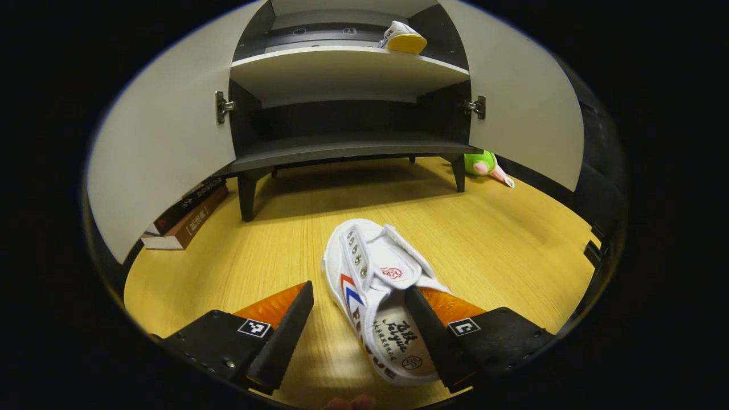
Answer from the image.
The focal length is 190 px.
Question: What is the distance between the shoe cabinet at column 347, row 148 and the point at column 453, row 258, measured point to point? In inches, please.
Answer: 8.1

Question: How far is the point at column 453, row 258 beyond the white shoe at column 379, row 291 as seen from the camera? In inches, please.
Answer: 2.8

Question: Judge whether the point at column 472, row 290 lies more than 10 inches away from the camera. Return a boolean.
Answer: false

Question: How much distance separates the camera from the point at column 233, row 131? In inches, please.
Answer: 7.7

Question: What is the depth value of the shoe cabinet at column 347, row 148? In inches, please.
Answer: 9.0

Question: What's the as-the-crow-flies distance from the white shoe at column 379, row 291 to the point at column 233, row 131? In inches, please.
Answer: 11.5

